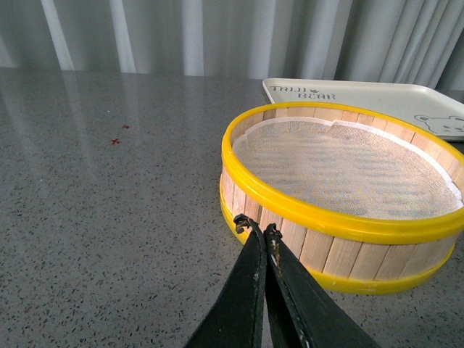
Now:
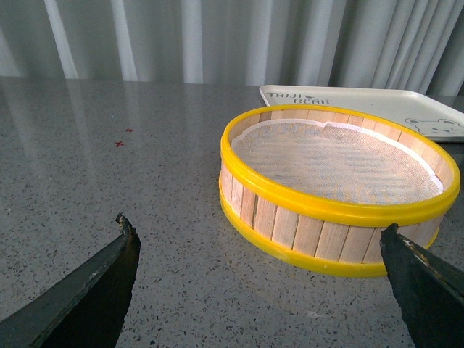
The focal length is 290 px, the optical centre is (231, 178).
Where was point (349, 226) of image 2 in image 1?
[361, 243]
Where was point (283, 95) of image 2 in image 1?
[287, 89]
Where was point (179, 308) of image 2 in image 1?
[175, 330]
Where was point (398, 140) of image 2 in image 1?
[411, 141]
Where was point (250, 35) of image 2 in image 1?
[253, 25]
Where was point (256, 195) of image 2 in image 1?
[260, 205]
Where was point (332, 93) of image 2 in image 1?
[338, 88]
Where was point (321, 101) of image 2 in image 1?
[327, 96]
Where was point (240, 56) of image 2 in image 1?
[242, 48]
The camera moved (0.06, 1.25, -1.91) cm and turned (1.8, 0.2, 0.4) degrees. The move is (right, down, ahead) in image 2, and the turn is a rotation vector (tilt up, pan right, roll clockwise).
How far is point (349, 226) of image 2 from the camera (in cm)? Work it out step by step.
Match in image 1: (361, 243)
Lens distortion: small
Corrected for the turn = (361, 243) rotated by (-1.8, -0.2, -0.4) degrees = (361, 252)
Disparity in y = 252 − 226 = 26 px
Pixels from centre = 252 − 178 = 74 px
Depth = (focal length × move down − pixels from centre × move ahead) / disparity = (290 × 1.25 − 74 × (-1.91)) / 26 = (362.5 − (-141.34)) / 26 = 503.84 / 26 = 19.4 cm
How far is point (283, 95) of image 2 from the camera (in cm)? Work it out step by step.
Match in image 1: (287, 89)
Lens distortion: small
Corrected for the turn = (287, 89) rotated by (-1.8, -0.2, -0.4) degrees = (285, 99)
Disparity in y = 99 − 95 = 4 px, too small to triangulate
Estimated depth ≈ 66.1 cm
